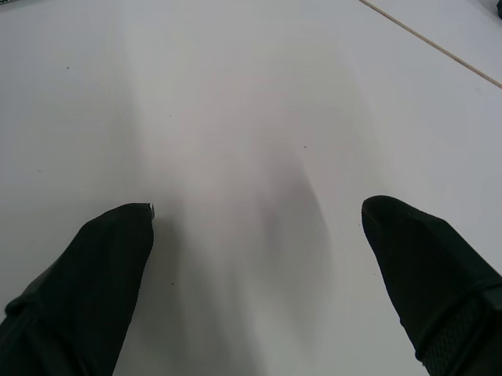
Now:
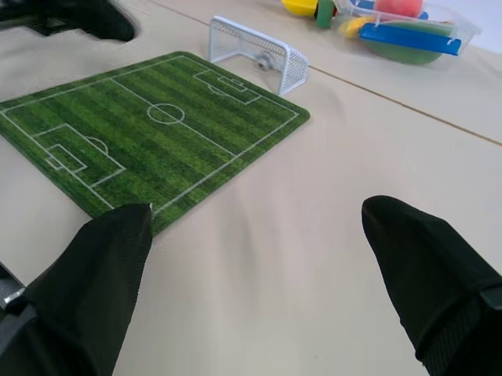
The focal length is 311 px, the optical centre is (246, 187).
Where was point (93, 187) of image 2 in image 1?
out of view
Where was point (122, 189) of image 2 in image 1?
out of view
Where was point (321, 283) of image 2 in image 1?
hidden
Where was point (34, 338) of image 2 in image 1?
on the gripper
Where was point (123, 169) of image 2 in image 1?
out of view
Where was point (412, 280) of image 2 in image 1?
on the gripper
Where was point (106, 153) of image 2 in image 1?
out of view
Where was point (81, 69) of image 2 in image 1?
out of view
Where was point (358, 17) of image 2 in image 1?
out of view
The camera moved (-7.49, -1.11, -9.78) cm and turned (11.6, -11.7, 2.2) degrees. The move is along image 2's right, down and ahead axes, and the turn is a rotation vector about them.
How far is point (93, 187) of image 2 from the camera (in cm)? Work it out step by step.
Match in image 1: out of view, so can't triangulate
Depth by eye ≈ 23.0 cm
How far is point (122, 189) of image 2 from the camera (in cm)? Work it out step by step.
Match in image 1: out of view, so can't triangulate
Depth by eye ≈ 23.3 cm
